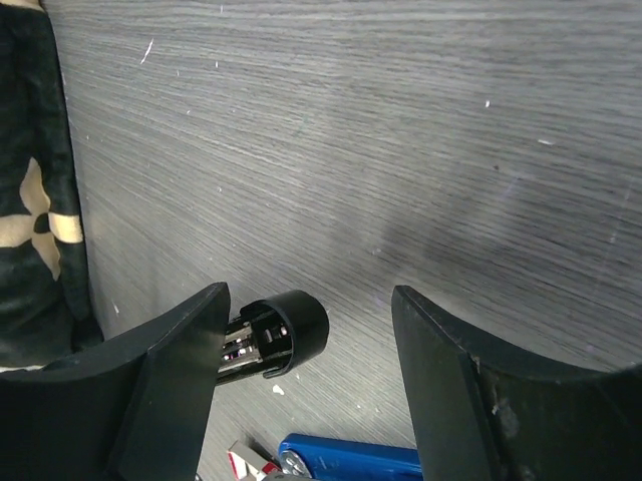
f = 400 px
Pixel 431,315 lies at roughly 10.7cm from the camera.
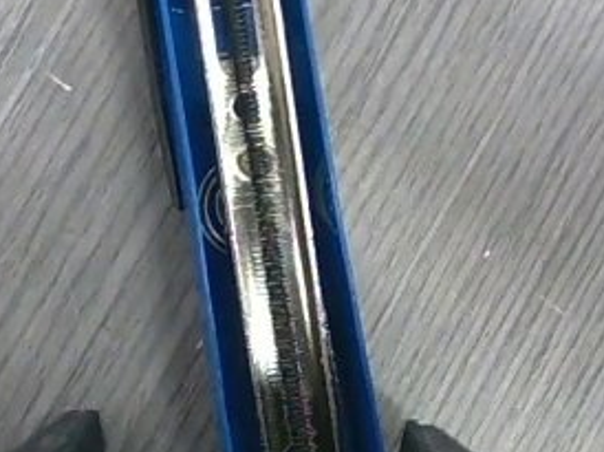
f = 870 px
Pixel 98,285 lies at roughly 15.1cm from the camera.
